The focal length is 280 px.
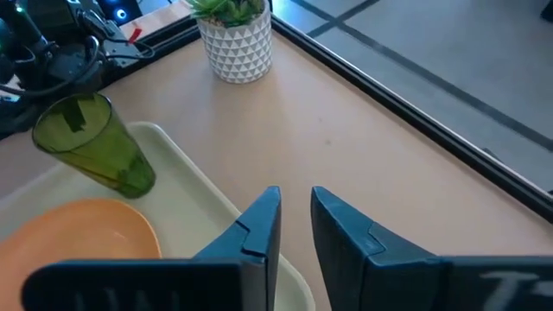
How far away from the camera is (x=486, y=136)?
1577mm

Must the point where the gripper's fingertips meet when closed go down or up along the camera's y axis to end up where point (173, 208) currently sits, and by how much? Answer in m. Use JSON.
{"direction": "down", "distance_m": 0.063}

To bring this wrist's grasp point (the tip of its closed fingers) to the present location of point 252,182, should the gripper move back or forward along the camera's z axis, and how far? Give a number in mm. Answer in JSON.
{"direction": "forward", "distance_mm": 345}

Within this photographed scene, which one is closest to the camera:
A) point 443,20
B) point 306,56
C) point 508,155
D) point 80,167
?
point 80,167

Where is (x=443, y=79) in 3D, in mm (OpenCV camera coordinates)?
(1111, -498, 1827)

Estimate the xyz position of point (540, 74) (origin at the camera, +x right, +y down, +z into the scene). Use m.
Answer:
(1.724, -0.524, 1.801)

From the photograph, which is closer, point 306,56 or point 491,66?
point 306,56

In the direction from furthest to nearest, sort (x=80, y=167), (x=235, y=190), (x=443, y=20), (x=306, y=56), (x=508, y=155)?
1. (x=443, y=20)
2. (x=508, y=155)
3. (x=306, y=56)
4. (x=235, y=190)
5. (x=80, y=167)

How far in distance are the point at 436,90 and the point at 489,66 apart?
44.8 cm

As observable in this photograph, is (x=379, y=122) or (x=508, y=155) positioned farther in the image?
(x=508, y=155)

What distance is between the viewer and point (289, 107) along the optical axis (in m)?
0.533

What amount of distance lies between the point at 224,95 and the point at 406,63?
1.776 m

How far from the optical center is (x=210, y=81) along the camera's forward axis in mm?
583

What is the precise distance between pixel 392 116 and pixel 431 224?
20.0 centimetres

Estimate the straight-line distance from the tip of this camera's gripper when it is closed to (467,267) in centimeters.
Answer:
7.5

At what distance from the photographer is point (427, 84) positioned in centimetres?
181.7

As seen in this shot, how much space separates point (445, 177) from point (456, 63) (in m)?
1.875

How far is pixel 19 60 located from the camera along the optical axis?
34.7 centimetres

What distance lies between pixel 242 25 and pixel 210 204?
30.2 centimetres

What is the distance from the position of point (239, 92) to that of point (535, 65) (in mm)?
2270

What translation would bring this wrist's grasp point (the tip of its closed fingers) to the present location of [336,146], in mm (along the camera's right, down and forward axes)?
(96, -34, 373)

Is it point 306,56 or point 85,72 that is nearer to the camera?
point 85,72

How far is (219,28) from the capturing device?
46.8cm

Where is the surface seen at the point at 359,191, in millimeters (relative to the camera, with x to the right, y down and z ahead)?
(134, 56, 439)

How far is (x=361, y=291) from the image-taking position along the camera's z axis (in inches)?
2.53

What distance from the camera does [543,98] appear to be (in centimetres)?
170.3

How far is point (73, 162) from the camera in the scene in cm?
32.9
